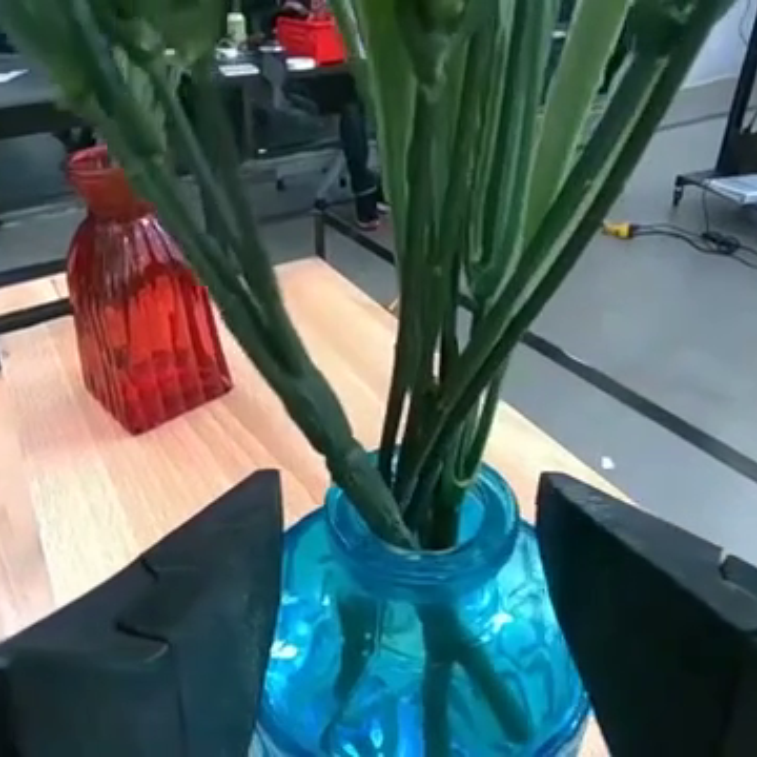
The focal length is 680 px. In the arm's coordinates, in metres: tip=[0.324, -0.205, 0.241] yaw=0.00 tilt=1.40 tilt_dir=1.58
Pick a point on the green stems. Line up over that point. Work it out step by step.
Green stems: pixel (448, 276)
Going straight down, the gripper lands: below the image
Offset right in the image ≈ 0.003 m
Offset up in the image ≈ -0.009 m, after correcting for the viewing angle (in raw pixels, the point is above the landing spot)
Image right, in the arm's axes = (cos(yaw), sin(yaw)) = (cos(0.00), sin(0.00)) = (1.000, 0.000)
Image up, in the arm's axes = (-sin(yaw), cos(yaw)) = (0.000, 1.000)
Move = offset right · image right + offset up · image up = 0.003 · (1.000, 0.000) + (-0.009) · (0.000, 1.000) = (0.003, -0.009) m
Goal = tip + move = (0.324, -0.205) + (0.003, -0.009) = (0.327, -0.214) m
Distance to move = √(0.003² + (-0.009)²) = 0.009 m
Lined up to begin with (within 0.02 m)? 0.009 < 0.02, so yes
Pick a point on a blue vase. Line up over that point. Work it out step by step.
Blue vase: pixel (427, 612)
Going straight down, the gripper lands: below the image
Offset right in the image ≈ 0.000 m
Offset up in the image ≈ -0.016 m, after correcting for the viewing angle (in raw pixels, the point is above the landing spot)
Image right, in the arm's axes = (cos(yaw), sin(yaw)) = (cos(0.00), sin(0.00)) = (1.000, 0.000)
Image up, in the arm's axes = (-sin(yaw), cos(yaw)) = (0.000, 1.000)
Move = offset right · image right + offset up · image up = 0.000 · (1.000, 0.000) + (-0.016) · (0.000, 1.000) = (0.000, -0.016) m
Goal = tip + move = (0.324, -0.205) + (0.000, -0.016) = (0.324, -0.221) m
Distance to move = √(0.000² + (-0.016)²) = 0.016 m
Lined up to begin with (within 0.02 m)? 0.016 < 0.02, so yes
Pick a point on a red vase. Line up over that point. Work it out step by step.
Red vase: pixel (144, 316)
Going straight down, the gripper lands: below the image
Offset right in the image ≈ -0.101 m
Offset up in the image ≈ 0.171 m
Image right, in the arm's axes = (cos(yaw), sin(yaw)) = (cos(0.00), sin(0.00)) = (1.000, 0.000)
Image up, in the arm's axes = (-sin(yaw), cos(yaw)) = (0.000, 1.000)
Move = offset right · image right + offset up · image up = -0.101 · (1.000, 0.000) + 0.171 · (0.000, 1.000) = (-0.101, 0.171) m
Goal = tip + move = (0.324, -0.205) + (-0.101, 0.171) = (0.223, -0.034) m
Distance to move = √((-0.101)² + 0.171²) = 0.199 m
Lined up to begin with (within 0.02 m)? 0.199 ≥ 0.02, so no
